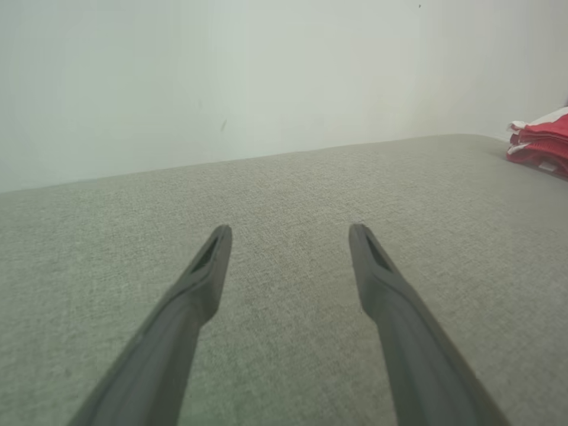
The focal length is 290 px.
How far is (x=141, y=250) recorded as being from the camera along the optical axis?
0.528 ft

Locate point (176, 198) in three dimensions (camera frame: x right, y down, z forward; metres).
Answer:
(-0.084, -0.011, 0.224)

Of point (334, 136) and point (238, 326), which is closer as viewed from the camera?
point (238, 326)

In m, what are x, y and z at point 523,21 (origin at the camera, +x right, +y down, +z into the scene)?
(0.582, -0.467, 0.671)

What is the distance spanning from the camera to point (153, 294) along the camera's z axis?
0.132 metres

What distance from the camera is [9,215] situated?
190 millimetres

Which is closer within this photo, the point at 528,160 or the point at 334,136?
the point at 528,160

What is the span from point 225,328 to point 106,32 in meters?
0.411

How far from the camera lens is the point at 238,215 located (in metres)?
0.205

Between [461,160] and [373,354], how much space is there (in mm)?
347

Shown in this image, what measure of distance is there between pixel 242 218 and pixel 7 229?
148 millimetres

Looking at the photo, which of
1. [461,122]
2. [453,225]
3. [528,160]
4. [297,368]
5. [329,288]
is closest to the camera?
[297,368]

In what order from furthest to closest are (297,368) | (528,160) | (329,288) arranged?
(528,160), (329,288), (297,368)

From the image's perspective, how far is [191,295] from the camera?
76 millimetres

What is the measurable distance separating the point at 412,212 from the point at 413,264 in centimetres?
7.3

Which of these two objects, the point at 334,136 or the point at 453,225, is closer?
the point at 453,225

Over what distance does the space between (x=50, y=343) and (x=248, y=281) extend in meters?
0.084

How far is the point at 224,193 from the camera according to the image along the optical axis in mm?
239

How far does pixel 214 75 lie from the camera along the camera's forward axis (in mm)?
441

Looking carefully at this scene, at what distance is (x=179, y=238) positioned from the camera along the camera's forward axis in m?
0.176

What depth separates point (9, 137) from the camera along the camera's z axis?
0.351m

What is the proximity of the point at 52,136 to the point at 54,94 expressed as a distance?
0.055m

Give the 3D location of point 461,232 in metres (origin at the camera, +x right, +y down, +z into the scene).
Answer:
(0.130, 0.015, 0.205)
